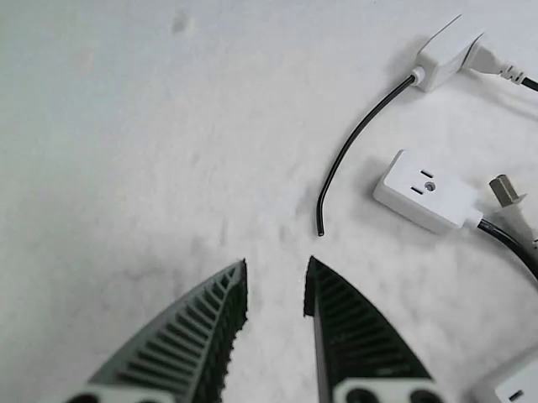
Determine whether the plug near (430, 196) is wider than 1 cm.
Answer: yes
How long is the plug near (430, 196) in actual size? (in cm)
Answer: 5.5 cm
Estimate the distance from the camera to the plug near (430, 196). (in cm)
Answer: 20.7 cm
